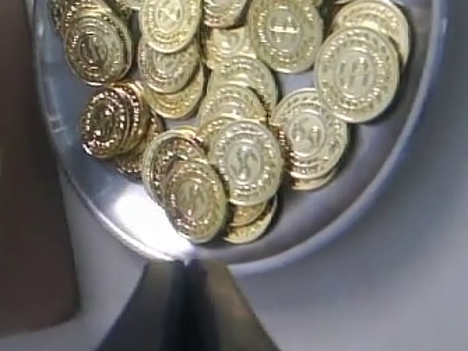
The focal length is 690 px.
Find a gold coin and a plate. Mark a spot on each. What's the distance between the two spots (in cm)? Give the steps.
Gold coin: at (196, 206), depth ≈ 28.4 cm
Plate: at (315, 220), depth ≈ 25.5 cm
Difference across the image ≈ 4.4 cm
Depth difference = 28.4 − 25.5 = 2.9 cm
Total distance = √(difference across the image² + depth difference²) = √(4.4² + 2.9²) = 5.3 cm
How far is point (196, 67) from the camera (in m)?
0.293
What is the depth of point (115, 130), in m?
0.318
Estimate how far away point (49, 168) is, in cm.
35.3
